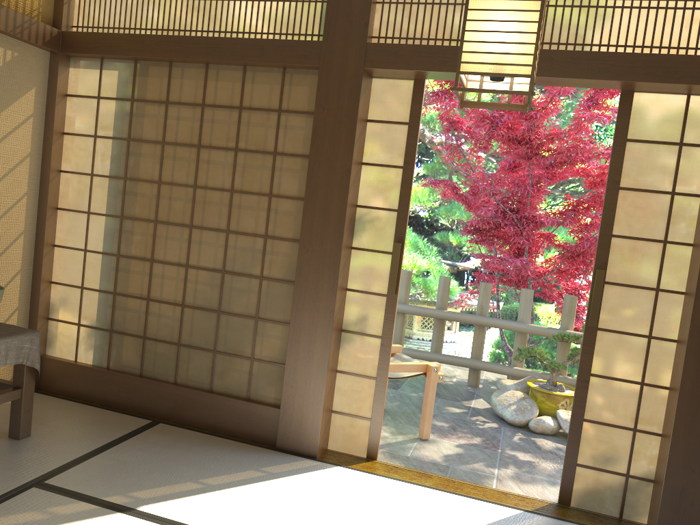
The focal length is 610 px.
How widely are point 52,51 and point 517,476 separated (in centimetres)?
403

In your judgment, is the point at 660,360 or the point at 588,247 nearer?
the point at 660,360

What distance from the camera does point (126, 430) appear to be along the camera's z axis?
357 cm

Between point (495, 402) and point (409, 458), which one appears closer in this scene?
point (409, 458)

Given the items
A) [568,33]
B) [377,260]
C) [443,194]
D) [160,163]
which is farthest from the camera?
[443,194]

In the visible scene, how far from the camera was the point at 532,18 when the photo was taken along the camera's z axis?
171 cm

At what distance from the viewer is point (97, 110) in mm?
3934

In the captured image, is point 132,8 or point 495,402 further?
point 495,402

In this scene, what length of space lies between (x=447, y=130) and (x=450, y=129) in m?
0.10

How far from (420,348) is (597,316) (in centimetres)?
652

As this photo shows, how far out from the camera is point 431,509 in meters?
3.04

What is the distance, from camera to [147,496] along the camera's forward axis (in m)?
2.83

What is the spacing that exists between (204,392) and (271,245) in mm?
1005

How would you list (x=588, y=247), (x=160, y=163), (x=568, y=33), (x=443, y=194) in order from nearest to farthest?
(x=568, y=33), (x=160, y=163), (x=588, y=247), (x=443, y=194)

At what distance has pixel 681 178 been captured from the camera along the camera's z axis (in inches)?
122

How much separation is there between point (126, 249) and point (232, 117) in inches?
43.5

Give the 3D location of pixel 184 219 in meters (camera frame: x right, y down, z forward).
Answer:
(-1.03, -0.27, 3.79)

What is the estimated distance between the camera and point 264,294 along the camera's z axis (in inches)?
144

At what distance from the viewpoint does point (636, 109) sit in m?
3.13

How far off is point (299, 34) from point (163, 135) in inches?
41.8

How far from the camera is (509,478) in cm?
381

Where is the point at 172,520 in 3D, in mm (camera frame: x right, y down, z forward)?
(-774, 1126, 2645)

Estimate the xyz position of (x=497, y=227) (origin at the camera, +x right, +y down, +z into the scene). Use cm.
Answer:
(153, -36, 630)
